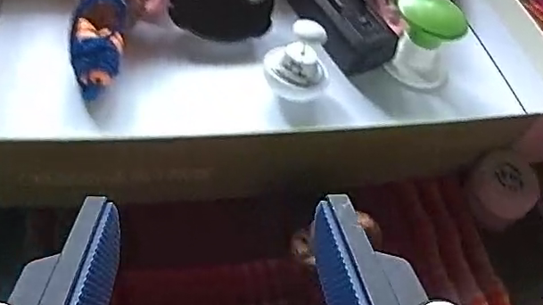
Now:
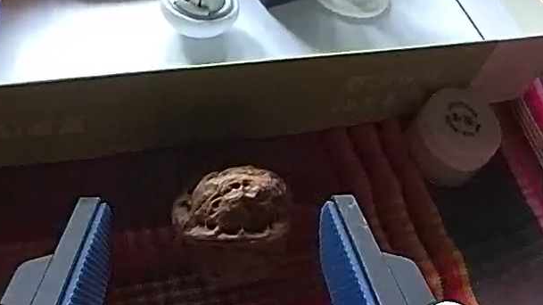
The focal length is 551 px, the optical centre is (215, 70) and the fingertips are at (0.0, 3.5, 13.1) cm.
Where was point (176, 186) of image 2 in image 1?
[281, 226]
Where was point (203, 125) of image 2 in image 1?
[303, 178]
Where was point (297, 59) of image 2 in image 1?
[379, 127]
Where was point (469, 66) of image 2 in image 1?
[514, 133]
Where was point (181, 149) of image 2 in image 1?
[285, 197]
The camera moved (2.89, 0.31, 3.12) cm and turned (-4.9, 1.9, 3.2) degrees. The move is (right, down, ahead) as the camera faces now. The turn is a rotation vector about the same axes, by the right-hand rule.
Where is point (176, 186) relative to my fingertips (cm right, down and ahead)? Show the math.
Match in image 1: (281, 226)
Lens distortion: small
Without the rotation = (281, 226) rotated by (4.9, -1.9, -3.2) degrees = (269, 172)
Shift in x = 269 - 176 = 93 px
Pixels from centre = 269 - 215 = 54 px
Depth = (focal length * move right - pixels from centre * move ahead) / shift = (551 * 2.89 - 54 * 3.12) / 93 = (1592.39 - 168.48) / 93 = 1423.91 / 93 = 15.3 cm
Right of the camera = (x - centre x) * depth / focal length = (176 - 215) * 15.3 / 551 = -1.1 cm
Down from the camera = (y - centre y) * depth / focal length = (186 - 70) * 15.3 / 551 = 3.2 cm
Offset = (right, down, depth) - fingertips = (-1.1, 3.2, 15.3) - (0.0, 3.5, 13.1) = (-1.1, -0.3, 2.2) cm
Between the fingers? no
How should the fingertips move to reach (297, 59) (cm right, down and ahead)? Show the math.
Match in image 1: (379, 127)
Lens distortion: too large to triangulate
Depth ~ 13.6 cm
Right of the camera = (x - centre x) * depth / focal length = (297 - 215) * 13.6 / 551 = 2.0 cm
Down from the camera = (y - centre y) * depth / focal length = (59 - 70) * 13.6 / 551 = -0.3 cm
Offset = (right, down, depth) - fingertips = (2.0, -0.3, 13.6) - (0.0, 3.5, 13.1) = (2.0, -3.8, 0.5) cm
Between the fingers? no
